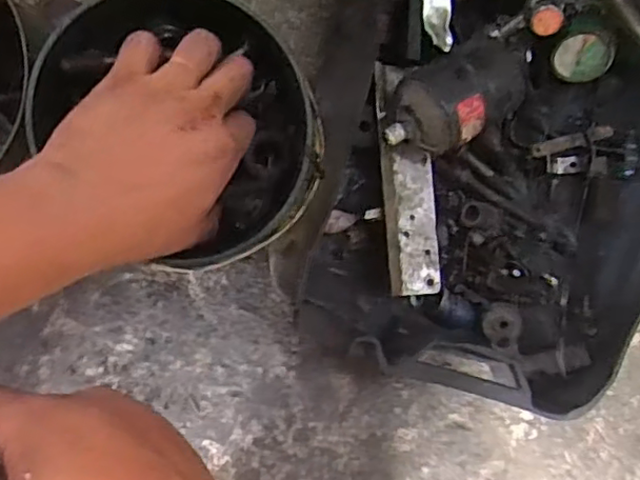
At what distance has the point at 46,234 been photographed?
0.315 meters

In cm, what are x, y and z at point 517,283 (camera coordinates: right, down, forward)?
(18.8, 4.2, 62.2)

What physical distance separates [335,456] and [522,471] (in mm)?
198

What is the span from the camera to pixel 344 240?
1.991 ft

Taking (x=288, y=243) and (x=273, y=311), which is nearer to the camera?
(x=288, y=243)

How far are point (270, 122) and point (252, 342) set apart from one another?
0.247m

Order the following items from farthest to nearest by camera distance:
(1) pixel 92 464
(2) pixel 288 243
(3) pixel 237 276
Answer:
1. (3) pixel 237 276
2. (2) pixel 288 243
3. (1) pixel 92 464

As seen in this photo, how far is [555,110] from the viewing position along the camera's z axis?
602mm

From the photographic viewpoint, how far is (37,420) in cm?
25.4

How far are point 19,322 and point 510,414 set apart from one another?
0.484 m

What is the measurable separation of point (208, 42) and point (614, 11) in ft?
1.190

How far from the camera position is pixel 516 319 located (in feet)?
2.045

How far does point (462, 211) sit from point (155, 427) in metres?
0.398

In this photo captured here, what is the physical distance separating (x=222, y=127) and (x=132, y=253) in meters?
0.089

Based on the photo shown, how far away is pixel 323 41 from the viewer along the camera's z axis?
583mm

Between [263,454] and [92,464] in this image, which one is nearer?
[92,464]

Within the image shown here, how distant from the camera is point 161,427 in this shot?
281 mm

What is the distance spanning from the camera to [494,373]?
2.060 ft

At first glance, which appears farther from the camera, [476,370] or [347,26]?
[476,370]

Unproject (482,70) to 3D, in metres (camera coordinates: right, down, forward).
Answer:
(0.132, -0.138, 0.531)

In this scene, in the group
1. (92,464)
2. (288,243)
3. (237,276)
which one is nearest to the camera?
(92,464)

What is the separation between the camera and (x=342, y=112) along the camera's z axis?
53.1cm

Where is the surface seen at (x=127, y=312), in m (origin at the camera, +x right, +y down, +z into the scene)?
(-0.179, 0.067, 0.608)
